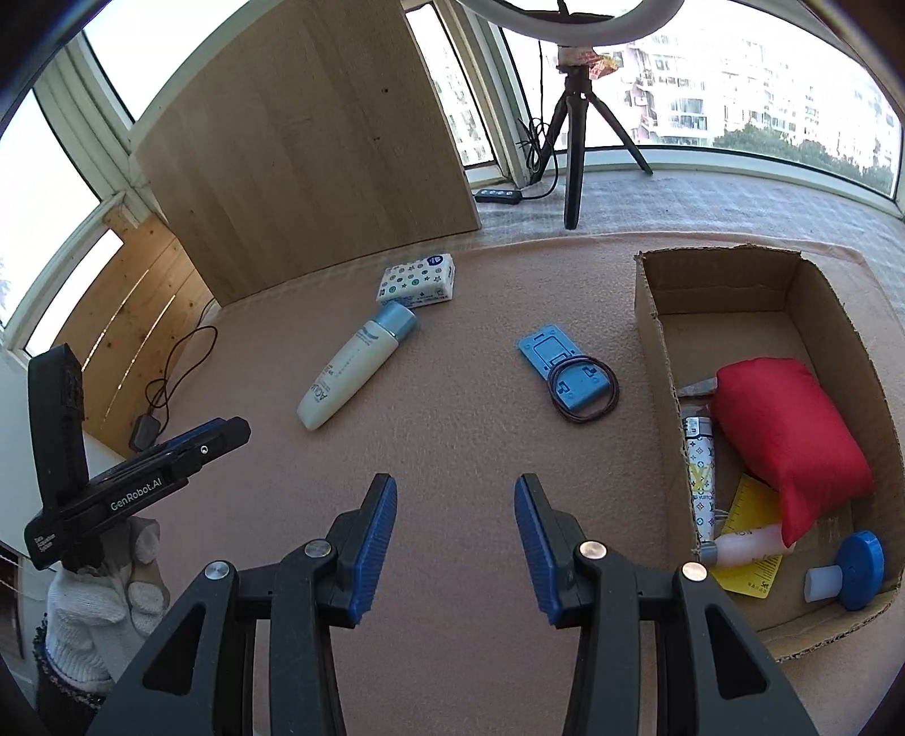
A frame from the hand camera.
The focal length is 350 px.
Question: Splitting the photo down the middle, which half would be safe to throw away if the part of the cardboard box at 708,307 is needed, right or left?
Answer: left

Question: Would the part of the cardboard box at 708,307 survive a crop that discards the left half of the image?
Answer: yes

